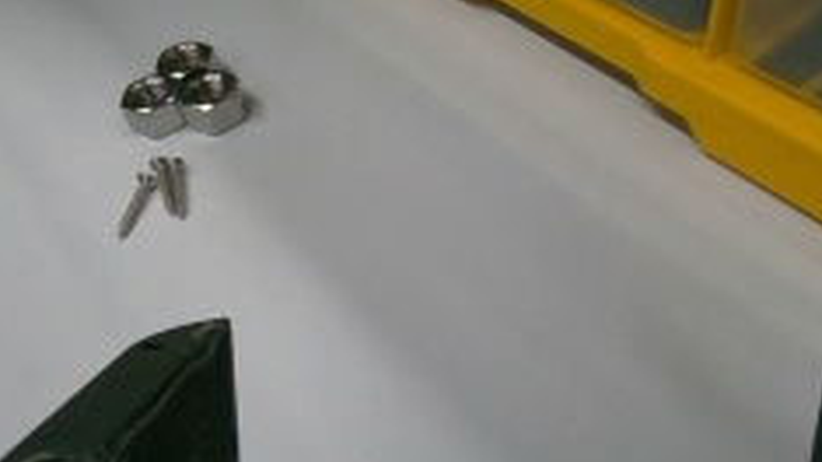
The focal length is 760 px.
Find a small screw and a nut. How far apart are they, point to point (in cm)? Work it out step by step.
Small screw: pixel (145, 176), depth: about 25.7 cm
Nut: pixel (211, 99), depth: about 26.4 cm
Difference in the image plane: about 3.5 cm
Depth difference = 26.4 - 25.7 = 0.7 cm
Total distance = sqrt(difference in the image plane^2 + depth difference^2) = sqrt(3.5^2 + 0.7^2) = 3.6 cm
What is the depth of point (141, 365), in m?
0.082
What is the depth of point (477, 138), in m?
0.255
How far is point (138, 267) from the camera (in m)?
0.237
